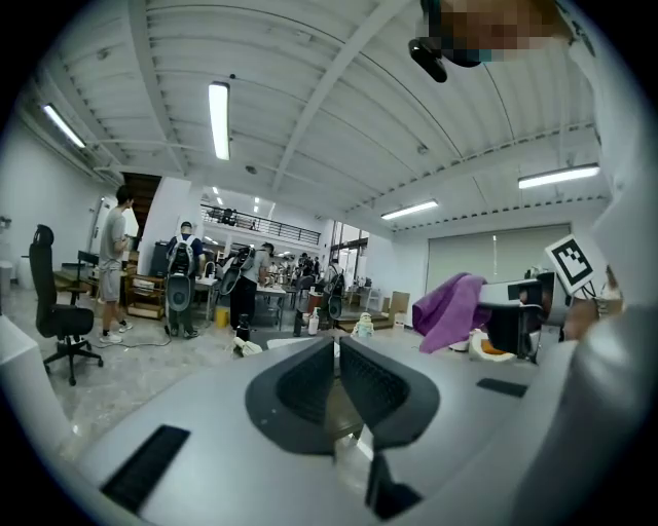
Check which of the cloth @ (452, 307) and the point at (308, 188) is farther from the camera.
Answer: the point at (308, 188)
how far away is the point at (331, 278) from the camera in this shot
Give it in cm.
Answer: 304.2 cm
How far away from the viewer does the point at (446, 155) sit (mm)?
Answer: 1517 mm
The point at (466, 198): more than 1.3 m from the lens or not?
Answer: yes
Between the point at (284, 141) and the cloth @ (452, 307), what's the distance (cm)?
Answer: 250.2 cm
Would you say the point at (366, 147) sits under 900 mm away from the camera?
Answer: no
